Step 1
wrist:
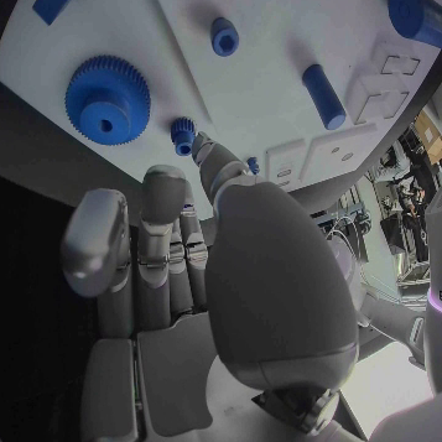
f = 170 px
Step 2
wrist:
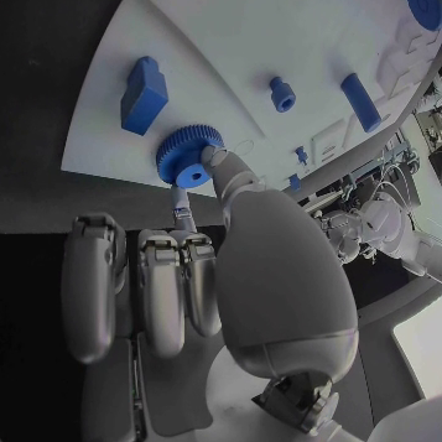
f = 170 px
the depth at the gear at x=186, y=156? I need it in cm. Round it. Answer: 12
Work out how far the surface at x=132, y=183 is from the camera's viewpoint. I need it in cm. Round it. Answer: 16
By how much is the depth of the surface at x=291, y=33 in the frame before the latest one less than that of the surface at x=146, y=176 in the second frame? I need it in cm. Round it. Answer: 8
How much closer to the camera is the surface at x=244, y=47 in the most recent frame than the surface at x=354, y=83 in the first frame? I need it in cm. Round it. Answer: 5
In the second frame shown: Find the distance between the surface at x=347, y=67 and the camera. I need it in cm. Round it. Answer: 8
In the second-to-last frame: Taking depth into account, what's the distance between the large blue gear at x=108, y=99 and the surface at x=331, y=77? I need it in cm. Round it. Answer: 16
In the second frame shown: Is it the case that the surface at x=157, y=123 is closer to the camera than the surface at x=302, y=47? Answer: No.
